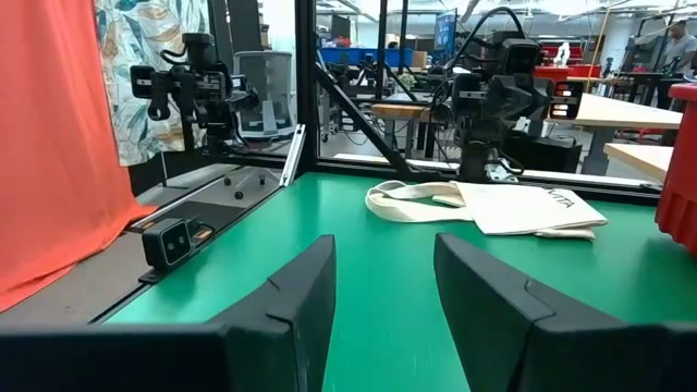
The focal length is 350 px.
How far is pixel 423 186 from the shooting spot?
2.213 feet

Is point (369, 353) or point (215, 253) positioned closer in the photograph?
point (369, 353)

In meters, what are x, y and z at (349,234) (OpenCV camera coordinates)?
(0.002, 0.057, 0.536)

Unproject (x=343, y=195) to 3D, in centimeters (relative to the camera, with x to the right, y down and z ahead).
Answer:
(-0.8, -0.4, 68.7)

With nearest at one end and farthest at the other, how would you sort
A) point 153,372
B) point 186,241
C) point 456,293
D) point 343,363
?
1. point 153,372
2. point 456,293
3. point 343,363
4. point 186,241

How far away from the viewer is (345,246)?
500mm

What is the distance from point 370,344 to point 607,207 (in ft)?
1.917

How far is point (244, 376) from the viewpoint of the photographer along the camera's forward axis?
38mm

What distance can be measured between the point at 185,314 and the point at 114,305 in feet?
0.253

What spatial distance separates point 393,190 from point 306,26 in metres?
0.354

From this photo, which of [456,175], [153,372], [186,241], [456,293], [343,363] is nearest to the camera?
[153,372]

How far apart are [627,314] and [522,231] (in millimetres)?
178

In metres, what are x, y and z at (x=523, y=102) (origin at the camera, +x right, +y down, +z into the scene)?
(0.281, -0.151, 0.561)

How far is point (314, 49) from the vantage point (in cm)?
68.8

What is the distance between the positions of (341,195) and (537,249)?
13.71 inches

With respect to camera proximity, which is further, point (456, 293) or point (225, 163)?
point (225, 163)

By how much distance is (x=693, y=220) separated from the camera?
0.464 m

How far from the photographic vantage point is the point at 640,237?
1.788 ft

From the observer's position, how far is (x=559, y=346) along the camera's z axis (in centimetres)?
5.2

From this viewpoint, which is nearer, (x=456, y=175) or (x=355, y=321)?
(x=355, y=321)

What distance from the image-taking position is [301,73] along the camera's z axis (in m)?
0.709

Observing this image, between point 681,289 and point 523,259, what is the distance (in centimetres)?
17.4

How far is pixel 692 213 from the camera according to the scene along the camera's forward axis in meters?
0.465
